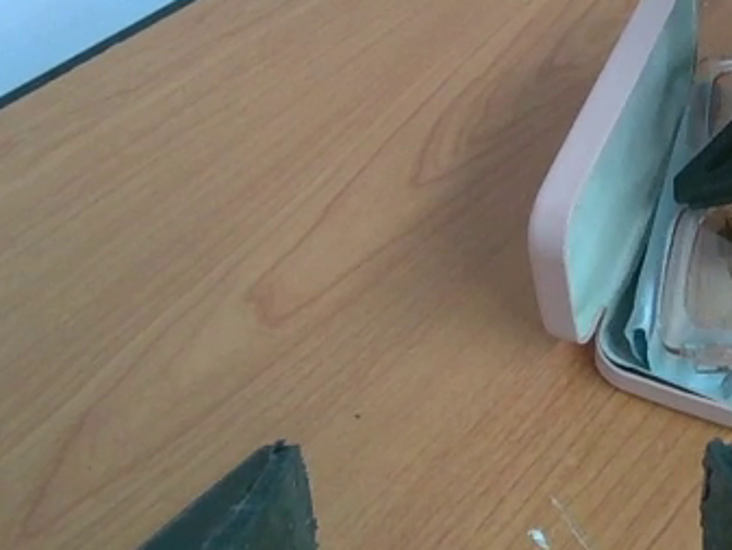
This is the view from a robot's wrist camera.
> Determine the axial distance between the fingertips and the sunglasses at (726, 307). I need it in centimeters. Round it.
19 cm.
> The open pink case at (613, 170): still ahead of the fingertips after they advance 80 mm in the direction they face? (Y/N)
Y.
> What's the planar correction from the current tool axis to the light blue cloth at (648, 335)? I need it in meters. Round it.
To line the gripper up with the light blue cloth at (648, 335) in its own frame, it should move 0.05 m right and 0.10 m down.
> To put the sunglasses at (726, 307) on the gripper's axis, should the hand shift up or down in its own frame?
To aim directly at the sunglasses at (726, 307), the end effector must shift, in its own frame, down.
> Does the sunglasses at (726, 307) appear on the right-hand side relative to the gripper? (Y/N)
Y.
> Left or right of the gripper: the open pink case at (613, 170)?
Right, I think.
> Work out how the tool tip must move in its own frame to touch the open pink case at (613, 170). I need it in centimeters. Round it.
Measured from the fingertips in gripper coordinates, the open pink case at (613, 170) lies 4 cm right, 5 cm down and 20 cm forward.
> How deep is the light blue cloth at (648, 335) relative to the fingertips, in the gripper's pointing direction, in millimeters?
Around 179 mm forward.
